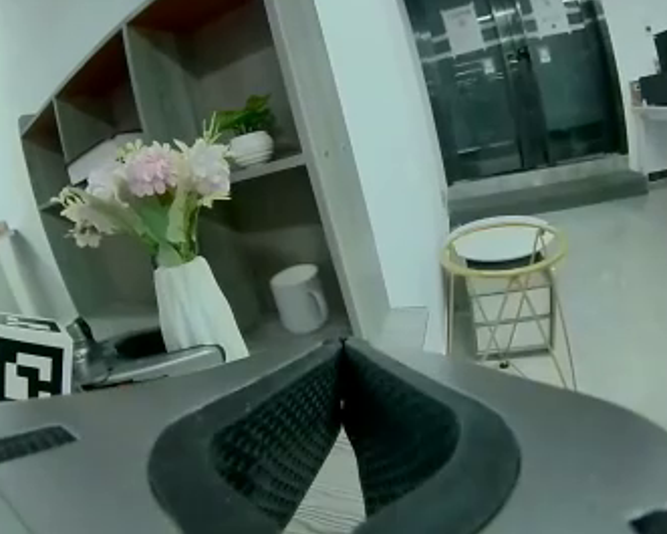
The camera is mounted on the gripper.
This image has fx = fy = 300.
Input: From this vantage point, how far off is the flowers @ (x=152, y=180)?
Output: 0.210 m
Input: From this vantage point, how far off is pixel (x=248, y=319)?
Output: 0.582 m
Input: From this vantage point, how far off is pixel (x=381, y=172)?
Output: 0.565 m
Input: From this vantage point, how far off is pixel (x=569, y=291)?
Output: 1.460 m
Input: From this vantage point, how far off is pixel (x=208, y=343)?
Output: 0.262 m
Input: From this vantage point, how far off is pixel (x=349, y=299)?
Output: 0.375 m
